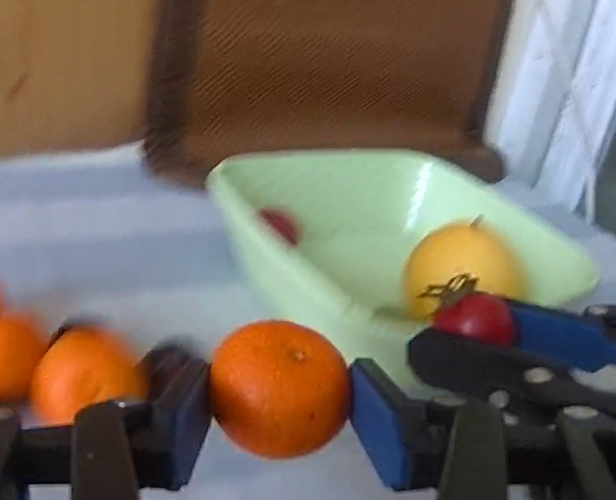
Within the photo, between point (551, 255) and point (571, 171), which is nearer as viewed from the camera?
point (551, 255)

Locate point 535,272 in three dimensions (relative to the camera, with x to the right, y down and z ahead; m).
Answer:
(0.133, 0.014, 0.333)

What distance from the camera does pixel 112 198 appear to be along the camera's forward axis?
0.393 metres

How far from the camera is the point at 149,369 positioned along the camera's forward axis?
0.220m

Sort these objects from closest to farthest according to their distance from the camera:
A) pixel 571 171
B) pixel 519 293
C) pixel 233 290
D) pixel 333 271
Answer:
pixel 519 293, pixel 233 290, pixel 333 271, pixel 571 171

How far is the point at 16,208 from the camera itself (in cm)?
35.7

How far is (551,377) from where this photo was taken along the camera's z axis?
0.148 metres

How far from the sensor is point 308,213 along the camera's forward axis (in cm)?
37.3

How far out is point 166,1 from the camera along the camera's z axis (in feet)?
1.315

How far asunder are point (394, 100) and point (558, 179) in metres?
0.231

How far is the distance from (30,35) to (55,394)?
0.961ft

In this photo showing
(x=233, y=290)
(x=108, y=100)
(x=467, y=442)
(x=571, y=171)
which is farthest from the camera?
(x=571, y=171)

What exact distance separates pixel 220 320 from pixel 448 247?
11.8cm

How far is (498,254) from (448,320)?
0.389ft

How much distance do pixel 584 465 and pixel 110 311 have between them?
0.244 metres

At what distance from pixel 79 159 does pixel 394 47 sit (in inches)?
11.65

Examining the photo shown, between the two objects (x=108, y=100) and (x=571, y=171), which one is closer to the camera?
(x=108, y=100)

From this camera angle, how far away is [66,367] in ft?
0.643

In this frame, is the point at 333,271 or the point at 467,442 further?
the point at 333,271

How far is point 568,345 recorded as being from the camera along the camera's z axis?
18.3 centimetres

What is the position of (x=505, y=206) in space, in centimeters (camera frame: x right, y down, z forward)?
(12.2, -2.6, 35.7)

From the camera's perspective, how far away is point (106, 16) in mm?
396

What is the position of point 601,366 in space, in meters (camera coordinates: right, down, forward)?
(0.095, 0.038, 0.176)
